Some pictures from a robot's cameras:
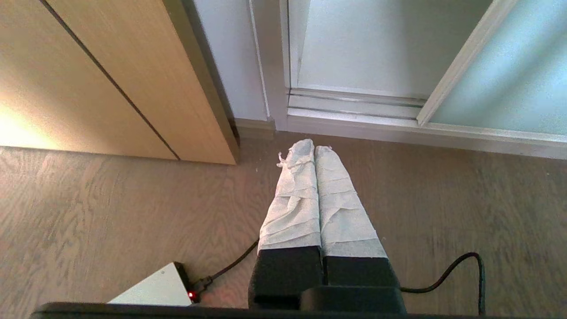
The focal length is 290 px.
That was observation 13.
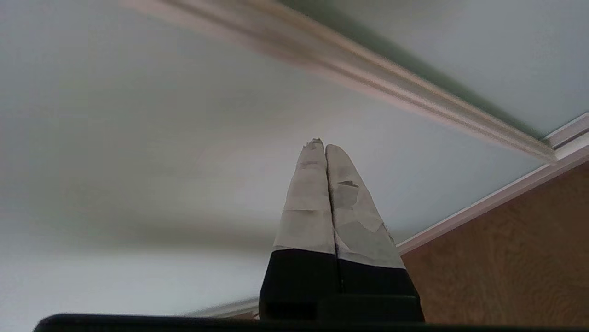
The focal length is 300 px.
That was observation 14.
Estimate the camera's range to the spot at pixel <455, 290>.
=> ~674 mm.
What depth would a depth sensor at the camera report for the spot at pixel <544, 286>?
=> ~561 mm.
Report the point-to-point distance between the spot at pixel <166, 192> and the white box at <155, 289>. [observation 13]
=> ~247 mm.
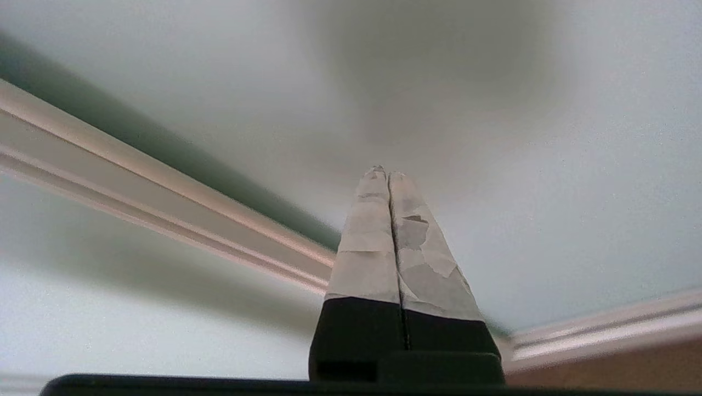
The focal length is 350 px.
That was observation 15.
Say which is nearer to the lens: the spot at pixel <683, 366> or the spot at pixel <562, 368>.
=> The spot at pixel <683, 366>.
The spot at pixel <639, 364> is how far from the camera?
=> ~597 mm.
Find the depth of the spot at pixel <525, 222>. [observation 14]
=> ~598 mm.
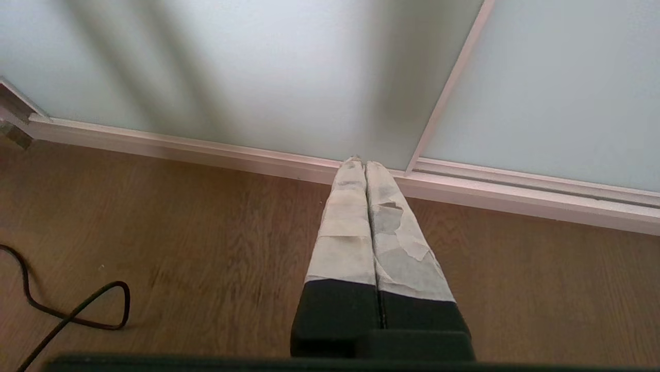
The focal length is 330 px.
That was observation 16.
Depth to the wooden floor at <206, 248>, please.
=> ~680 mm.
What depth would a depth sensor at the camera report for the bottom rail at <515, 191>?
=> ~713 mm.
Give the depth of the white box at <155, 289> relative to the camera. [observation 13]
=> ~579 mm.
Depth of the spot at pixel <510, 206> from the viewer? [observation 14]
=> ~629 mm.
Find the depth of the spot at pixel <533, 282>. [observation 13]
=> ~620 mm.
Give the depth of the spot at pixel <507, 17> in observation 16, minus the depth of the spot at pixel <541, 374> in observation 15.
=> -284 mm.
